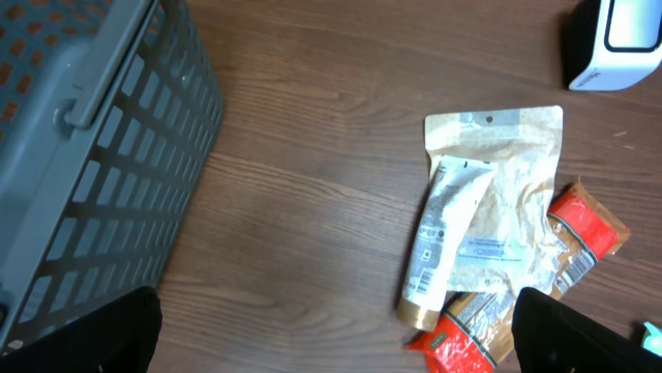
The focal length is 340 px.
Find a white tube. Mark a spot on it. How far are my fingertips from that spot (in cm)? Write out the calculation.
Where the fingertips would meet: pixel (329, 306), depth: about 9.5 cm
White tube: pixel (462, 176), depth: about 41.0 cm
Ahead = object depth - fingertip depth = 41.0 - 9.5 = 31.5 cm
Right of the fingertips: about 16.0 cm
Down from the fingertips: about -4.7 cm
Distance = sqrt(ahead^2 + right^2 + down^2) = sqrt(31.5^2 + 16.0^2 + (-4.7)^2) = 35.6 cm
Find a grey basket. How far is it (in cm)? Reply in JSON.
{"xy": [111, 92], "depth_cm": 18.6}
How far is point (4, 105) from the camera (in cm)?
39.8
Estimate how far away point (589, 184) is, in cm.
45.6
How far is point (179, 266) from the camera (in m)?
0.425
